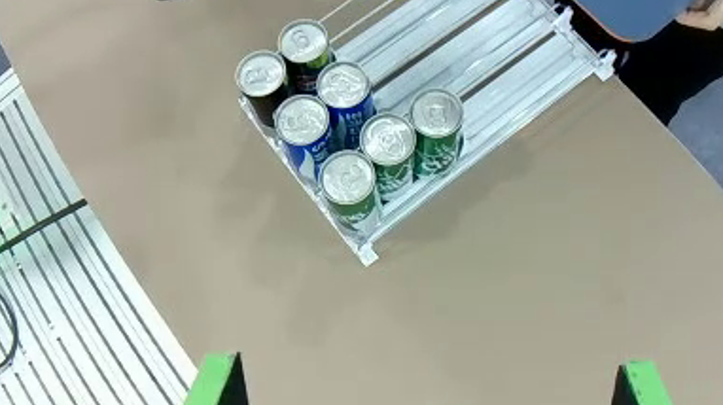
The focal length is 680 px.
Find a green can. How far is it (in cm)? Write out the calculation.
Location: (349, 176)
Edges: (322, 191), (375, 191)
Size in pixels = 375 - 322 = 53 px
Real size ≈ 4.8 cm
Distance from the camera = focal length × real size / size in pixels = 680 × 4.8 / 53 = 61.6 cm
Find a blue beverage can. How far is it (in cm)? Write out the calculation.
Location: (301, 120)
Edges: (281, 140), (330, 140)
Size in pixels = 330 - 281 = 49 px
Real size ≈ 4.7 cm
Distance from the camera = focal length × real size / size in pixels = 680 × 4.7 / 49 = 65.2 cm
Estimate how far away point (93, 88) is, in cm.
80.6
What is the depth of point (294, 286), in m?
0.73
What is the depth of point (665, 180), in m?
0.76
